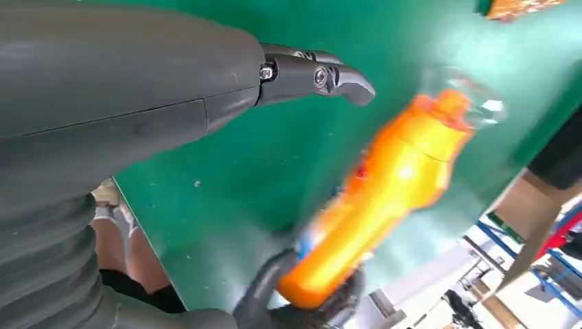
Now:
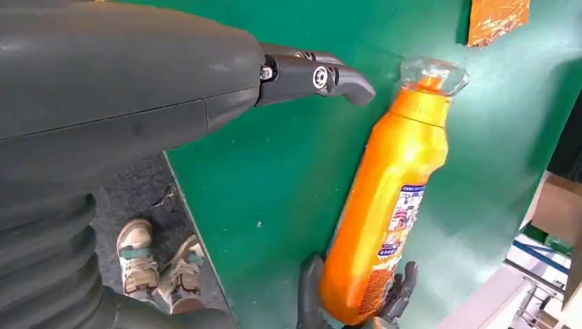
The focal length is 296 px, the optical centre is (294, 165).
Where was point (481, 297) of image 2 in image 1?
[430, 264]
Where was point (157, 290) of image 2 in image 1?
[122, 209]
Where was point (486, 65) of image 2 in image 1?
[503, 46]
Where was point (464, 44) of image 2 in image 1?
[484, 14]
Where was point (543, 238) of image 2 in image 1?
[500, 222]
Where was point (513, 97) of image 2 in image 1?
[519, 88]
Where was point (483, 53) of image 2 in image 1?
[503, 30]
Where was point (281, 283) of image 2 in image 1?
[228, 240]
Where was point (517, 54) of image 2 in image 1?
[540, 39]
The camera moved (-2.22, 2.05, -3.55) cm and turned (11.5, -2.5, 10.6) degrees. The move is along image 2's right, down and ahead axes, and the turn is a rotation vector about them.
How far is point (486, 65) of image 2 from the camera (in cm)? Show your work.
Same point in image 1: (503, 46)
Lens distortion: small
Corrected for the turn = (503, 46) rotated by (-11.5, 2.5, -10.6) degrees = (488, 73)
Shift in y = 73 - 65 = 8 px, too small to triangulate
Depth by eye ≈ 36.9 cm
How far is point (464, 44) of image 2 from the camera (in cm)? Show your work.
Same point in image 1: (484, 14)
Lens distortion: small
Corrected for the turn = (484, 14) rotated by (-11.5, 2.5, -10.6) degrees = (461, 49)
Shift in y = 49 - 44 = 5 px, too small to triangulate
Depth by eye ≈ 32.9 cm
